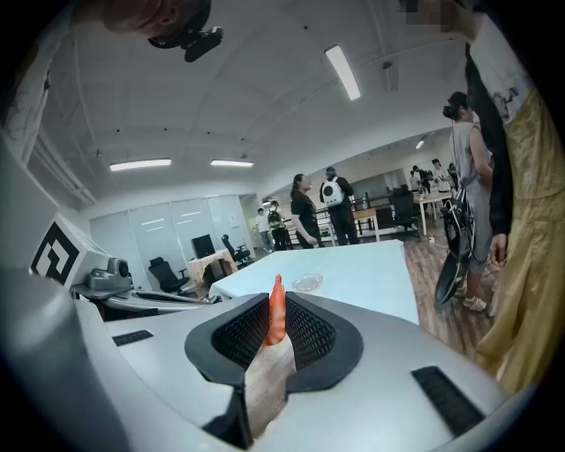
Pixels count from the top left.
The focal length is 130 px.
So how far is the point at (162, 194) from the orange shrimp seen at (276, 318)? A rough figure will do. ~4.0 metres
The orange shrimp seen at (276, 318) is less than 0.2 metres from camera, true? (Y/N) Y.
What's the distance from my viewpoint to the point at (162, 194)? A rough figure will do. Looks like 2.6 metres.
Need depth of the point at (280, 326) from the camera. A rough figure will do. 0.1 metres.
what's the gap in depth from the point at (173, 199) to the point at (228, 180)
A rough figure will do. It's 1.2 metres deeper.
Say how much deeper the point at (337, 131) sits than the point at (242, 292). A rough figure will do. By about 2.1 metres.
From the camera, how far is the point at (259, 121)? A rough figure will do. Roughly 2.8 metres.
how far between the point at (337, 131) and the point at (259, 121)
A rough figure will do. I'd say 2.0 metres.
